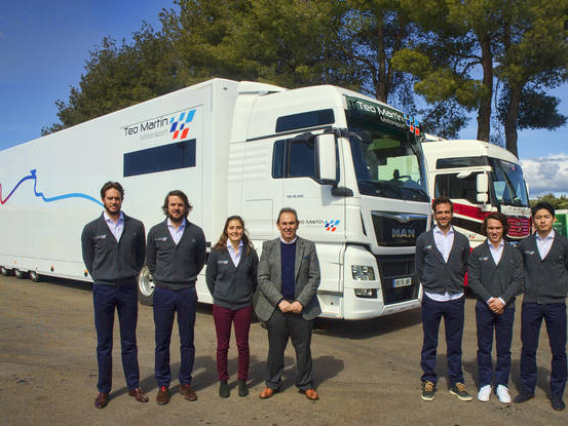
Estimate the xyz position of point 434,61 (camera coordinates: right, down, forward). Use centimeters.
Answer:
(491, -494, 1591)

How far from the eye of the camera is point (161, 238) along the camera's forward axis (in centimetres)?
453

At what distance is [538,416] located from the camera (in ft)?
13.2

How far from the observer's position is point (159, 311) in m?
4.49

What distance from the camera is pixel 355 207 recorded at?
636 centimetres

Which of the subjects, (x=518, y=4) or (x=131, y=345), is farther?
(x=518, y=4)

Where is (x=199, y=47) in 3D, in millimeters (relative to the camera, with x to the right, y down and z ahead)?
(-2986, -5889, 17884)

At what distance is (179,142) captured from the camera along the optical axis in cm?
815

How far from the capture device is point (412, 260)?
7133 mm

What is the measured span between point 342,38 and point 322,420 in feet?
49.7

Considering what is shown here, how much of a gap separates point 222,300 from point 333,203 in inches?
96.1

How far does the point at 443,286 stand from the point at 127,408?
9.72 feet

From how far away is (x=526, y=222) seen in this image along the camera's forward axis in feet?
32.9

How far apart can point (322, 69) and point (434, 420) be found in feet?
47.1

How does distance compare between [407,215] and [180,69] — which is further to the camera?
[180,69]

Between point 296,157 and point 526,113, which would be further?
point 526,113

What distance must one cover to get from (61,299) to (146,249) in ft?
23.0

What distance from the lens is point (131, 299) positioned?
4493 millimetres

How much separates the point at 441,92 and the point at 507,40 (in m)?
2.78

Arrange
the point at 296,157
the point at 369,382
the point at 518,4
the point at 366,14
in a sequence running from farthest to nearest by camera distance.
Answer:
the point at 366,14 → the point at 518,4 → the point at 296,157 → the point at 369,382

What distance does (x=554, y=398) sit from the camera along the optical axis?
4.20m

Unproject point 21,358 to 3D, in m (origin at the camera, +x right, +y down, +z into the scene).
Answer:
(-3.06, 1.70, 5.97)

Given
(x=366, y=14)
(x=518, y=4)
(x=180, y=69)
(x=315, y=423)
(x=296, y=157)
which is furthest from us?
(x=180, y=69)
